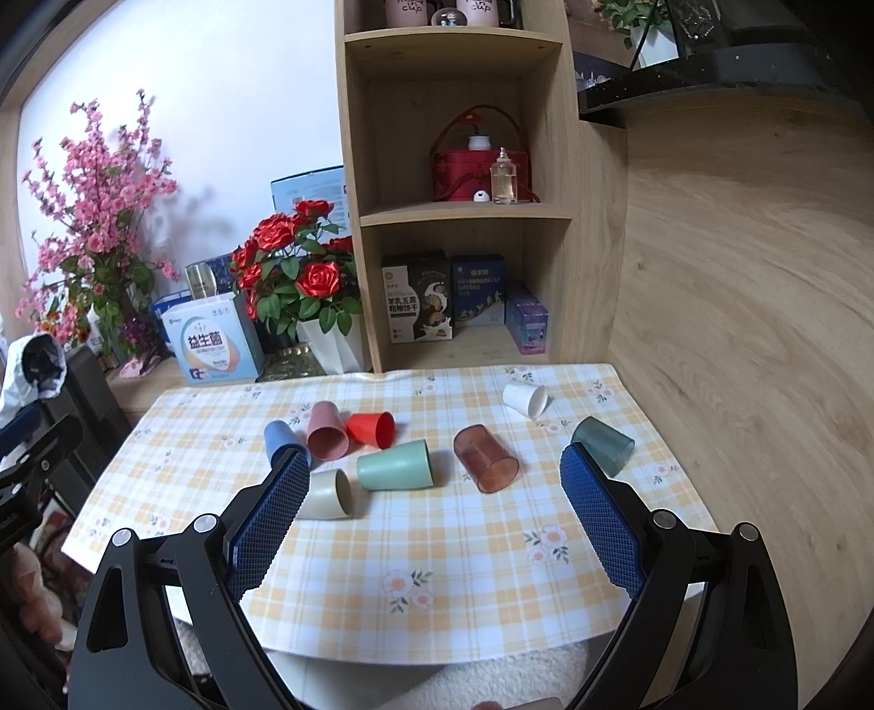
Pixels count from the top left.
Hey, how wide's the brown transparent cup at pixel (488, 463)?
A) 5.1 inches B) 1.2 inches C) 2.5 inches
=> C
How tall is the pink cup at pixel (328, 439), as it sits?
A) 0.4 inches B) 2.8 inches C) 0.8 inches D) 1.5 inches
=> B
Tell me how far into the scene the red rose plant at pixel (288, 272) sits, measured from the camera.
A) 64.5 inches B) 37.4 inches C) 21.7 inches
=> C
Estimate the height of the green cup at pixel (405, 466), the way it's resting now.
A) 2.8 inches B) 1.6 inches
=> A
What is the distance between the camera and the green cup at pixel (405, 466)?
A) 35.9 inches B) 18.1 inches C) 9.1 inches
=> B
